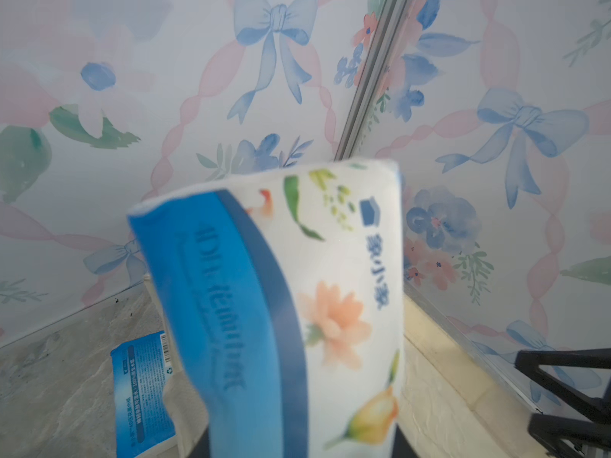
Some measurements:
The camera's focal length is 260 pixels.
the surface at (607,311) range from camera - 40.9 cm
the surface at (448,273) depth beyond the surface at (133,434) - 30.1 cm
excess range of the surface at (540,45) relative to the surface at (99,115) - 6.8 cm
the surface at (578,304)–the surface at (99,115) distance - 75.5 cm
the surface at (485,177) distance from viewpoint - 47.3 cm
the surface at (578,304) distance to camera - 43.3 cm
